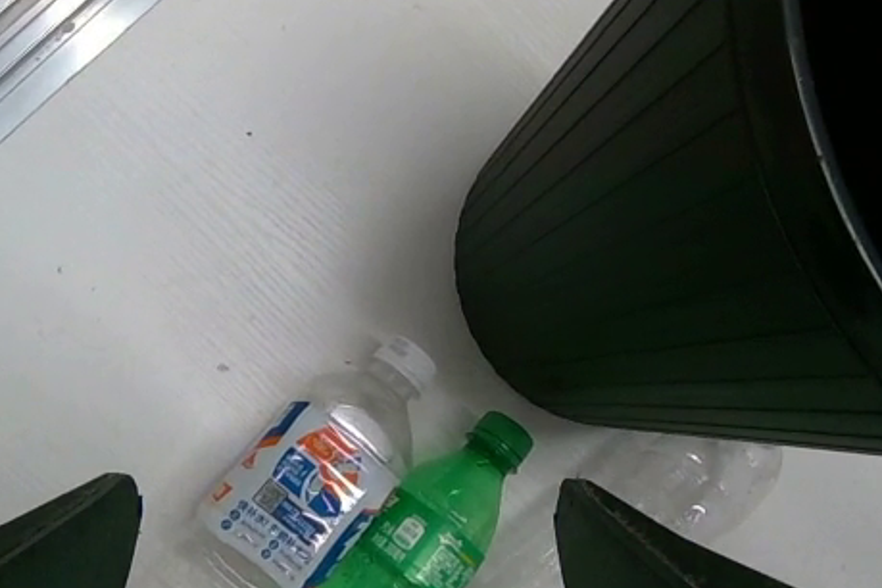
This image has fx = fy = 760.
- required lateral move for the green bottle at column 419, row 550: Right.
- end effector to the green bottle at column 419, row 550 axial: 3.5 inches.
